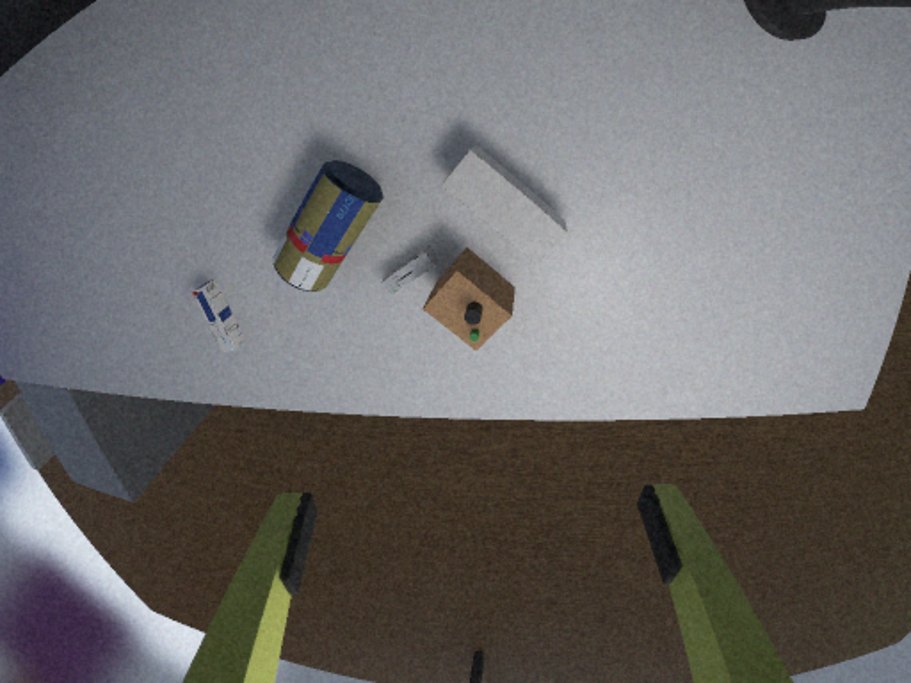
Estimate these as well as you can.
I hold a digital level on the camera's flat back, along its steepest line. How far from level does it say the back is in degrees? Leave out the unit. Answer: 31
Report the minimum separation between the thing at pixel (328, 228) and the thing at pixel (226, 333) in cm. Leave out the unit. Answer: 13
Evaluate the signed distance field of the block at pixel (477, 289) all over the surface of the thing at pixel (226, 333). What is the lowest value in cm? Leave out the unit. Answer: 27
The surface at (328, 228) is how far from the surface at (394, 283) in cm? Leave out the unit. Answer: 10
